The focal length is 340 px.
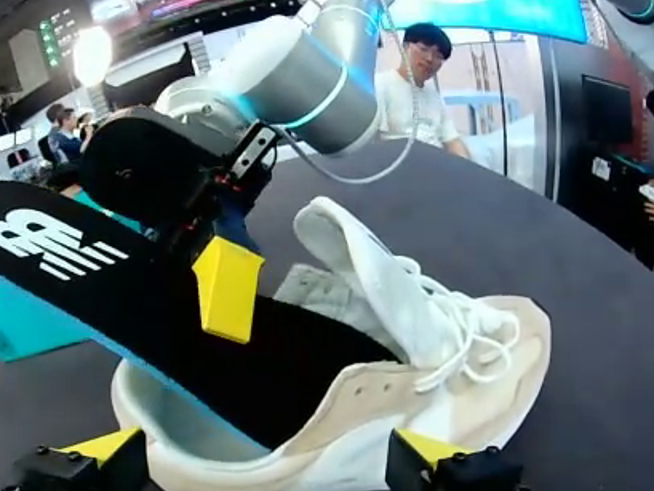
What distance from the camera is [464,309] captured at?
0.17 m

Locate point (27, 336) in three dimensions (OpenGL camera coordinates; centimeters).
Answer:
(-40.1, -10.7, -31.2)

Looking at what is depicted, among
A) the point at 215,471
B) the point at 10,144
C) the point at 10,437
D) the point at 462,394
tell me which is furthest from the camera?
the point at 10,144

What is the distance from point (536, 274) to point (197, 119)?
1.237ft

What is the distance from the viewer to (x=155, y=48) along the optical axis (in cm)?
508.6

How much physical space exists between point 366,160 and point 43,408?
31.14 inches

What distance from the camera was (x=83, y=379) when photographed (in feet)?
0.92

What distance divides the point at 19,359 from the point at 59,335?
0.11 metres

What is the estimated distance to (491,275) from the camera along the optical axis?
34.7 cm

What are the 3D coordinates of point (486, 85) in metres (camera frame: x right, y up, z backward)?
(1.767, 1.771, -3.080)

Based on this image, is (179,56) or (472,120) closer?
(472,120)

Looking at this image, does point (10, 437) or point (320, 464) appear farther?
point (10, 437)

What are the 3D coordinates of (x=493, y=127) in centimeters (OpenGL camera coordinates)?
(136.7, 99.7, -240.4)

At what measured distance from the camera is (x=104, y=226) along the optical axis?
117 millimetres

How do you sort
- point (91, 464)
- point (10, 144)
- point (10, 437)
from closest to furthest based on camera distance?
point (91, 464) → point (10, 437) → point (10, 144)

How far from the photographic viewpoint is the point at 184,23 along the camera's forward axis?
504.3 cm

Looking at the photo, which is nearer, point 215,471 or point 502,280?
point 215,471

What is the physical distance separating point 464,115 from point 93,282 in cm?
311.4

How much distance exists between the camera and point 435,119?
1.38m

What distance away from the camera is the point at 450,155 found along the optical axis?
0.78 meters

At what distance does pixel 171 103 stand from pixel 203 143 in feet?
0.36

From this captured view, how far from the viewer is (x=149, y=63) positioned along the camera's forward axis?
5.10m

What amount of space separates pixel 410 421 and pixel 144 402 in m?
0.12
